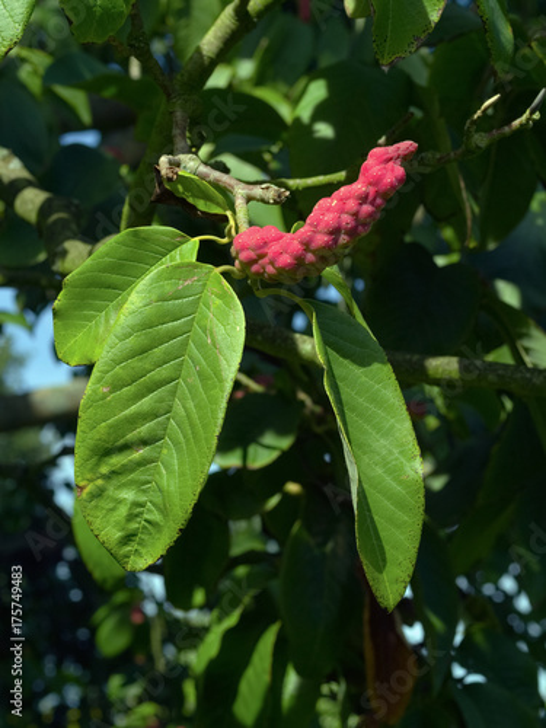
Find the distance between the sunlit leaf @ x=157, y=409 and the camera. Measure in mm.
about 496 millimeters
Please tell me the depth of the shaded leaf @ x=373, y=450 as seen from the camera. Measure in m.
about 0.518 meters
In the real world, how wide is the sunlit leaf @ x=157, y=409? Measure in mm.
about 48 millimeters
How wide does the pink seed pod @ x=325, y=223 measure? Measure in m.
about 0.020 meters
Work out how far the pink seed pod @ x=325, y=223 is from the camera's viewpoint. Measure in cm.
about 49.0 centimeters
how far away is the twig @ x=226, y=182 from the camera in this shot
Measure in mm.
about 542 millimeters
